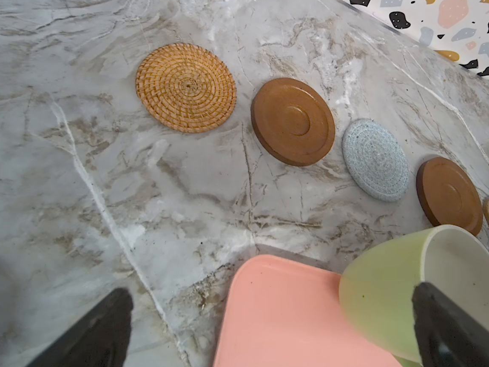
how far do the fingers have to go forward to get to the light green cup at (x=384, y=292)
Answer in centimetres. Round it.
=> 7
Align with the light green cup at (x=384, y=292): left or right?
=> right
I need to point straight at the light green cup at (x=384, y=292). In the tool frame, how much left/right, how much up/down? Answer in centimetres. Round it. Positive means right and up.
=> (8, -9)
